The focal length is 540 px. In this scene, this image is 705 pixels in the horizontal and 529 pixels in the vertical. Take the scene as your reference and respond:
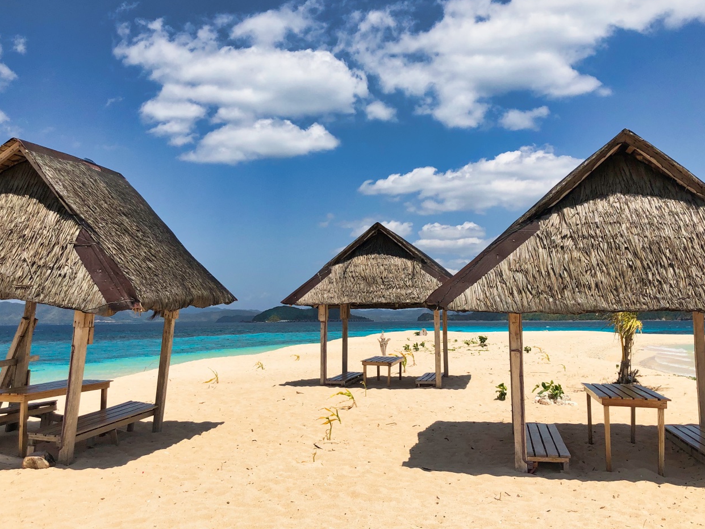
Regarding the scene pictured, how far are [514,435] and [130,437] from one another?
604 centimetres

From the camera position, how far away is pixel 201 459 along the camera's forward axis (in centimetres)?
756

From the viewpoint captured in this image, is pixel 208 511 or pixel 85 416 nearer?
pixel 208 511

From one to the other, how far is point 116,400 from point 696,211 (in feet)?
42.6

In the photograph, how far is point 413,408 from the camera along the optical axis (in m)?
11.0

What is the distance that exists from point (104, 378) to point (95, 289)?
714 inches

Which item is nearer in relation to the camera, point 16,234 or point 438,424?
point 16,234

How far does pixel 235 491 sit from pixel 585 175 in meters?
5.99

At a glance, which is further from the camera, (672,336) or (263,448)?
(672,336)

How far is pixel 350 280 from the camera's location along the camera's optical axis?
13.5m

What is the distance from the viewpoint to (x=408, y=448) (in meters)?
8.13

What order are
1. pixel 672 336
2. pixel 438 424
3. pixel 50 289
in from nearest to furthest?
pixel 50 289 < pixel 438 424 < pixel 672 336

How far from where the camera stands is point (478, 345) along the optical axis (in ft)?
80.6

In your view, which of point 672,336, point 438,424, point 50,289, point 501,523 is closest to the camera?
point 501,523

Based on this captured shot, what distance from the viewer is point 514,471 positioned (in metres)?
6.91

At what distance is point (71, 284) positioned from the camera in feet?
22.3

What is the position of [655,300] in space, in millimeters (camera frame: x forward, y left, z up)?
(6437, -3543, -415)

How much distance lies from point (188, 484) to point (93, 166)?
5.82 metres

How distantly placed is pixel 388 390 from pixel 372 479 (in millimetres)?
6494

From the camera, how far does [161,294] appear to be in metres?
7.58

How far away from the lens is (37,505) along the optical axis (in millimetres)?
5786

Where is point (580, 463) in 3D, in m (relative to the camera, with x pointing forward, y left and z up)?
(7.30, -3.00, -2.61)

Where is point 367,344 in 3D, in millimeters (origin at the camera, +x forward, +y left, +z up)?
(28189, -777, -4092)
